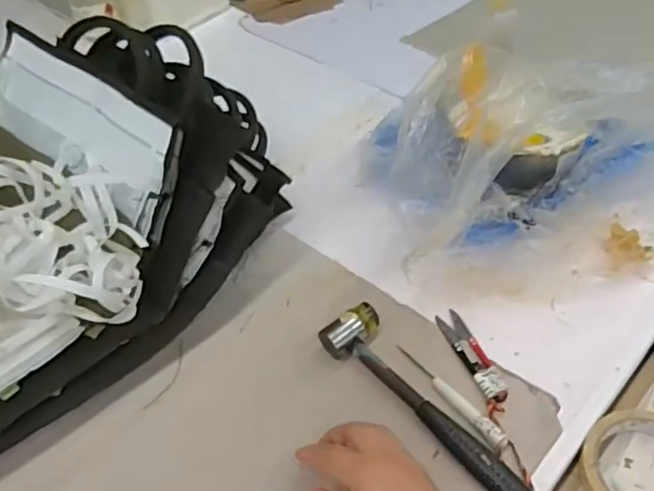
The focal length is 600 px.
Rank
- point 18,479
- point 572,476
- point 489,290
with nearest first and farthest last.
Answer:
1. point 572,476
2. point 18,479
3. point 489,290

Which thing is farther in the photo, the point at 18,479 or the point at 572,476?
the point at 18,479

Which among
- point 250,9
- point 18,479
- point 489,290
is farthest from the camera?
point 250,9

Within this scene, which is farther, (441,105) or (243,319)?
(243,319)

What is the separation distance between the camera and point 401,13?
0.990 metres

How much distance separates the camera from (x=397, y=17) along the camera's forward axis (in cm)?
98.2

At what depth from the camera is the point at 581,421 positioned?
1.479 feet

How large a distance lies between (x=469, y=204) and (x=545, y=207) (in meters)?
0.141

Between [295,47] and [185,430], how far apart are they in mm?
608

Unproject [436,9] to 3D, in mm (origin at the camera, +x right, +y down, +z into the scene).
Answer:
(183, -386, 989)

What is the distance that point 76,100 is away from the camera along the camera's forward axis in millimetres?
587

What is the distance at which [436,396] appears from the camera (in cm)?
47.8

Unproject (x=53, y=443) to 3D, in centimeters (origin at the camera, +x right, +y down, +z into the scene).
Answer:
(-21.3, 15.8, 51.2)

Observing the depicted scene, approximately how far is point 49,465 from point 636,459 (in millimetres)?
462

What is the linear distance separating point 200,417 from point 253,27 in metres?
0.652

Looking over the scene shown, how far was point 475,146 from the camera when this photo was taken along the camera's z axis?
1.585ft

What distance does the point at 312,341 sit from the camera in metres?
0.551

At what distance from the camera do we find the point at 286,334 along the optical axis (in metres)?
0.563

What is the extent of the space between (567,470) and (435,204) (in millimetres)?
240

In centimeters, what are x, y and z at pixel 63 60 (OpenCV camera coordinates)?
(-22.9, -16.2, 58.4)

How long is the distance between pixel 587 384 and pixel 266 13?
2.598 feet

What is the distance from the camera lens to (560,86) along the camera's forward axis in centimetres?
47.5
